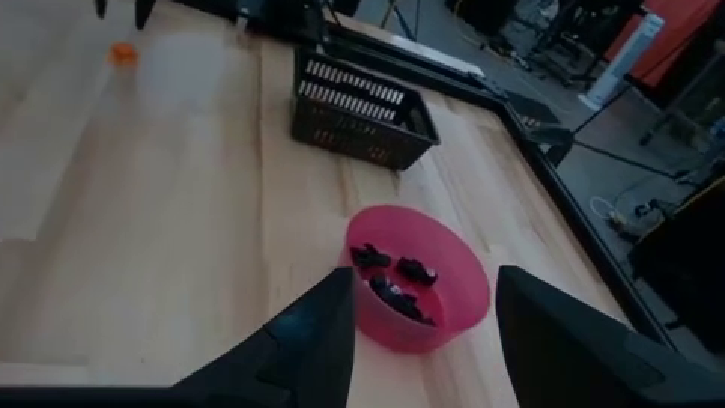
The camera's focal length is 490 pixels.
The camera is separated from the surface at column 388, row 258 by 0.403 m.
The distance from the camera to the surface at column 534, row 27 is 4.565 m.
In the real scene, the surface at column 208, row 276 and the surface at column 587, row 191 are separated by 2.892 m, point to point.
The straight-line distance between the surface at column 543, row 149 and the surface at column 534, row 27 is 4.349 m.
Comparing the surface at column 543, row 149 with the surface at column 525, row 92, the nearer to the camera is the surface at column 543, row 149.
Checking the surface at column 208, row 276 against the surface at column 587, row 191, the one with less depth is the surface at column 208, row 276.
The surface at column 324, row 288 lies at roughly 0.093 m from the camera.
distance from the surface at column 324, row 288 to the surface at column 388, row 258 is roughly 0.312 m
